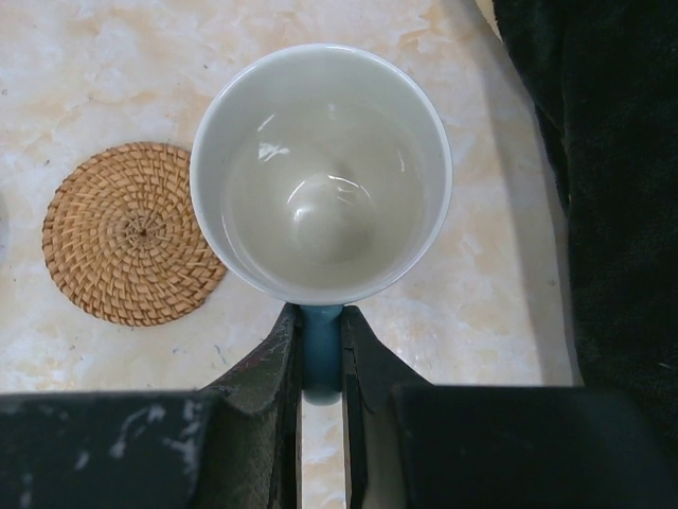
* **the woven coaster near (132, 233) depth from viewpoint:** 0.235 m
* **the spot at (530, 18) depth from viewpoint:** 0.228 m
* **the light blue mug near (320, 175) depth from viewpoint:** 0.155 m
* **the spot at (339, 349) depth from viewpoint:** 0.126 m
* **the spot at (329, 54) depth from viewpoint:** 0.132 m
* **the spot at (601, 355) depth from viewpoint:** 0.211 m
